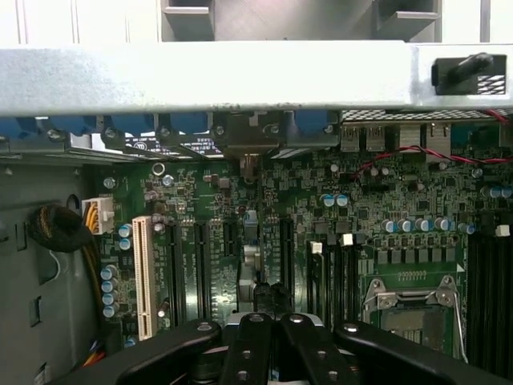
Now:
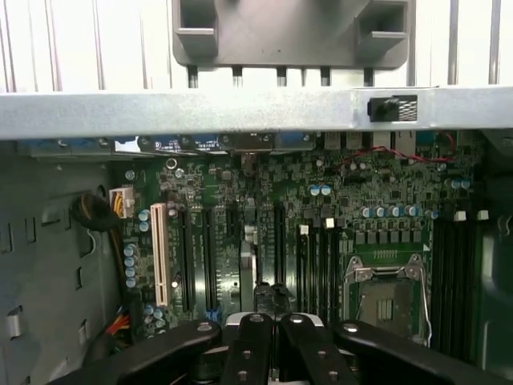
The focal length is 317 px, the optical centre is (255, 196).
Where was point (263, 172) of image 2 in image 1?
[267, 179]
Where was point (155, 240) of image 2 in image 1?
[138, 260]
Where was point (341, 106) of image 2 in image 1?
[394, 70]
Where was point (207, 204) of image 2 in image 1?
[200, 217]
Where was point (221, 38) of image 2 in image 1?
[218, 24]
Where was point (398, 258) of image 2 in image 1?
[427, 281]
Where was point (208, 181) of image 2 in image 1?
[202, 190]
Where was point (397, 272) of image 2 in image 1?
[427, 297]
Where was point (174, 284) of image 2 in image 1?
[160, 313]
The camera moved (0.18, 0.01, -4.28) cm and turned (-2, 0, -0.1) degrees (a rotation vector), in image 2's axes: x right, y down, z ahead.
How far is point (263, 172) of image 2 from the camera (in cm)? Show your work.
In image 1: (267, 179)
Lens distortion: small
Without the rotation = (267, 179) rotated by (2, 0, 0.1) degrees = (267, 168)
Disparity in x = 267 - 263 = 4 px, too small to triangulate
Depth ≈ 27.2 cm
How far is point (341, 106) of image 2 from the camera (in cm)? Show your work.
In image 1: (394, 70)
Lens distortion: small
Without the rotation = (394, 70) rotated by (2, 0, 0.1) degrees = (396, 57)
Disparity in x = 396 - 341 = 55 px
Pixels from centre = 396 - 255 = 141 px
Depth = (focal length × move right - pixels from centre × move ahead) / disparity = (317 × 0.18 - 141 × (-4.28)) / 55 = (57.06 - (-603.48)) / 55 = 660.54 / 55 = 12.0 cm
